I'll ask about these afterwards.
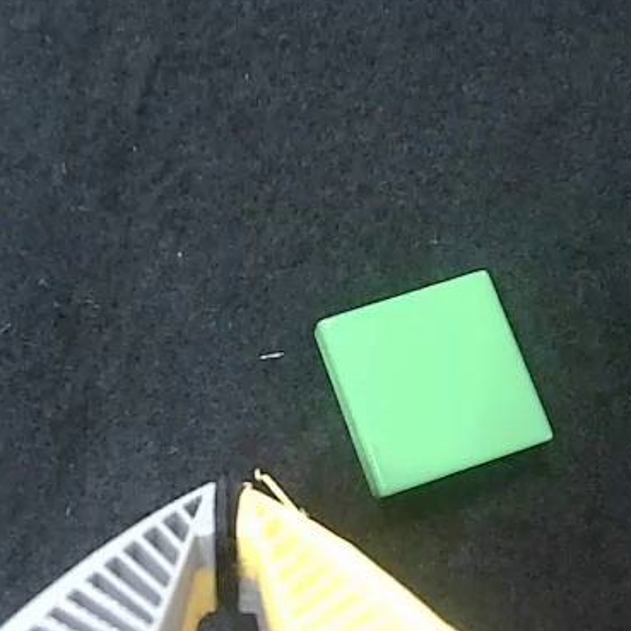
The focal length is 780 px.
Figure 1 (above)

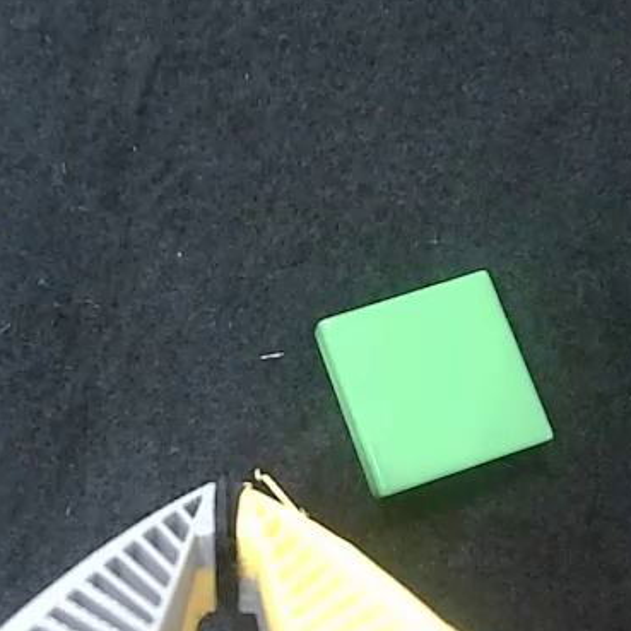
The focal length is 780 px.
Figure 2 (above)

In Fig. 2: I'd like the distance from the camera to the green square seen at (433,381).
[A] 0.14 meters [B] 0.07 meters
[A] 0.14 meters
